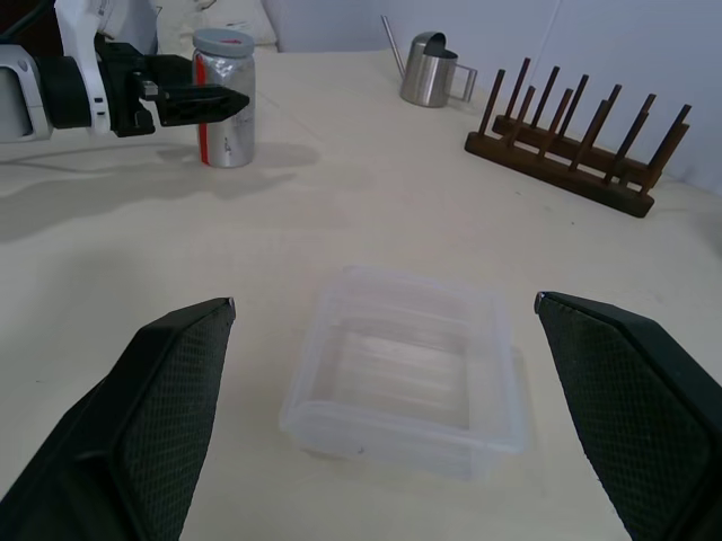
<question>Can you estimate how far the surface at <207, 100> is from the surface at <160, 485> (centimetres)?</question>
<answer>31.5 centimetres</answer>
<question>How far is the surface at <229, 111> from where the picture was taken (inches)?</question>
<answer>13.7 inches</answer>
